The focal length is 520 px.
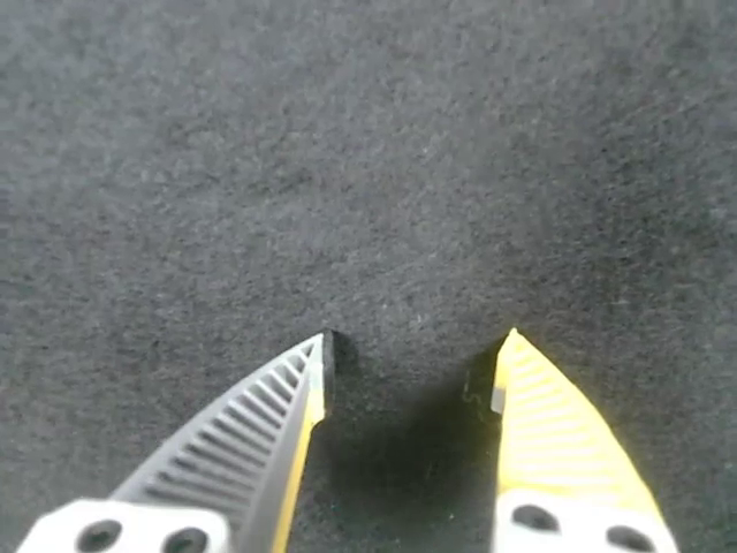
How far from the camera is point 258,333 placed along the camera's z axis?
4.57 inches

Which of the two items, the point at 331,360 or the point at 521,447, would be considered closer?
the point at 521,447

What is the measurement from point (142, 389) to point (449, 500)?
3.13 inches

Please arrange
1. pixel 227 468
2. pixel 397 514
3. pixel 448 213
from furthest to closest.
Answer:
pixel 397 514, pixel 448 213, pixel 227 468

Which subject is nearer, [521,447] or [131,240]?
[521,447]

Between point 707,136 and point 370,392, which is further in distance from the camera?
point 370,392

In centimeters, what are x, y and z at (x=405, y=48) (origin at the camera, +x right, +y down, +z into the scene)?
(0.9, -4.0, 9.6)

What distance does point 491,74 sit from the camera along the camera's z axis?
0.097 m

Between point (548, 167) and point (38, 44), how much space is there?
0.098 m

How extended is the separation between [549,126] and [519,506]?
68 millimetres

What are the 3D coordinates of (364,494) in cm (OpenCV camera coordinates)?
(0.2, 5.6, 13.2)

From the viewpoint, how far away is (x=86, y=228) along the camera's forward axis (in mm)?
108

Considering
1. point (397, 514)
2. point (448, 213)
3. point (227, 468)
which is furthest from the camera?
point (397, 514)

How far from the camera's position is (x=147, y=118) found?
0.328ft

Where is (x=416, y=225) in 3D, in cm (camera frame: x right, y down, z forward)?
(1.2, -0.9, 10.7)

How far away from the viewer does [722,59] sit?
96mm

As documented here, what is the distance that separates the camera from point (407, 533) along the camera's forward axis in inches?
5.36

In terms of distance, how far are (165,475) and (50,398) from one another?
61mm

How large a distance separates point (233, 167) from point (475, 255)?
0.172 feet

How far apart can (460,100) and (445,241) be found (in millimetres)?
28

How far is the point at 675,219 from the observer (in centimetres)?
10.7

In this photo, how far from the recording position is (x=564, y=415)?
93mm

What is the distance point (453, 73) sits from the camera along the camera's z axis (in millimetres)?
97
